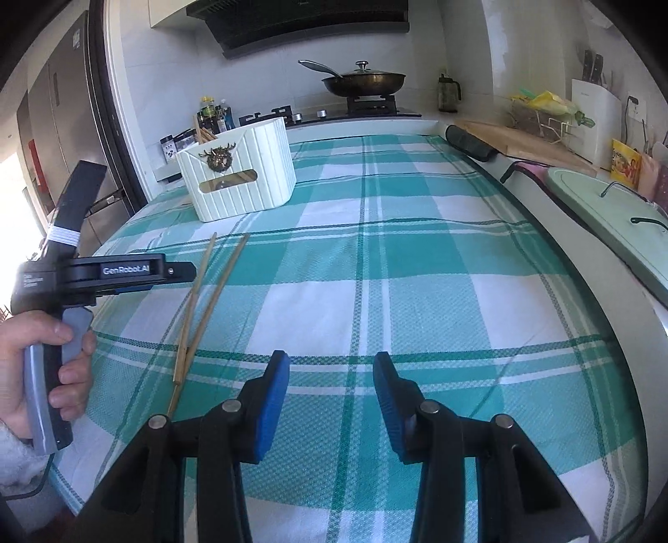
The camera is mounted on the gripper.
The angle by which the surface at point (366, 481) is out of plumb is 90°.
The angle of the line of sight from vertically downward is 51°.
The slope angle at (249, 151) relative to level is 90°.
